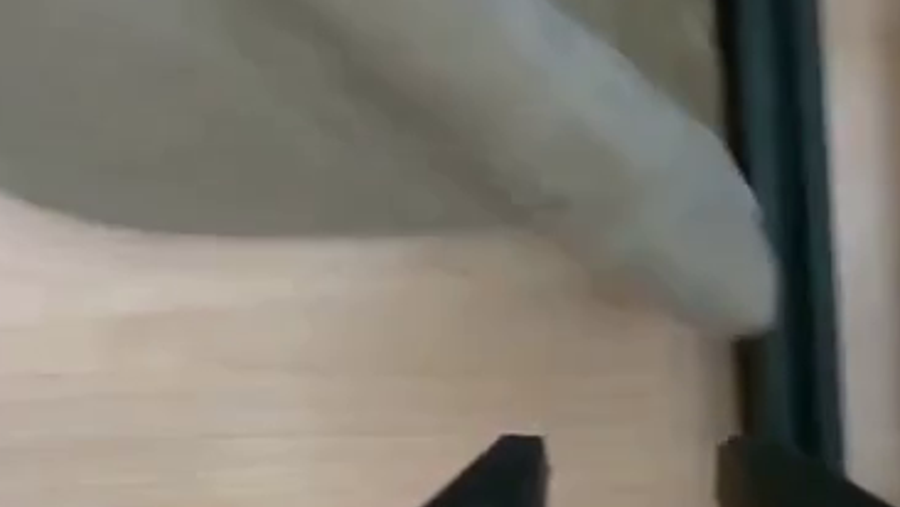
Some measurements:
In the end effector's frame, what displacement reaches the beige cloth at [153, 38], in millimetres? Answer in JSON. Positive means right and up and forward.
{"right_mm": -104, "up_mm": 52, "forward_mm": 95}
